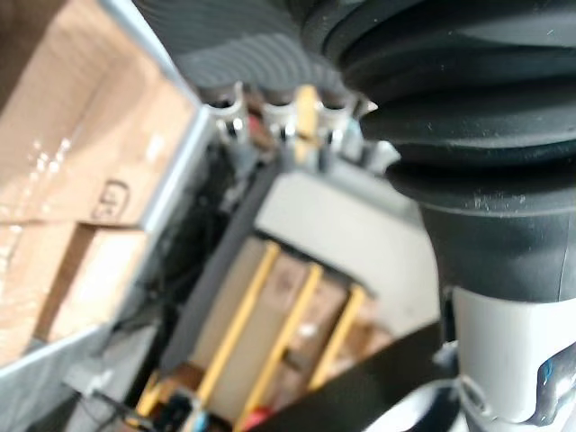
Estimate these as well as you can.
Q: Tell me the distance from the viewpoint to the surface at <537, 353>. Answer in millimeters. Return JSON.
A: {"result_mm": 72}
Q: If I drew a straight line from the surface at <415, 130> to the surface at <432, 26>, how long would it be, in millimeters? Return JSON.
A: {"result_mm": 18}
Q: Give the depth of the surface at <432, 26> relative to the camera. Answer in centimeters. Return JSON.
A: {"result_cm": 4.8}
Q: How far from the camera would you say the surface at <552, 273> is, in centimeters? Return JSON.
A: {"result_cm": 6.4}
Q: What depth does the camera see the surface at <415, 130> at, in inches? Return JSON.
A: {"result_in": 2.3}
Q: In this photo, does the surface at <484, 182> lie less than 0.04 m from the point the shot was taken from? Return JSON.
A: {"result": false}
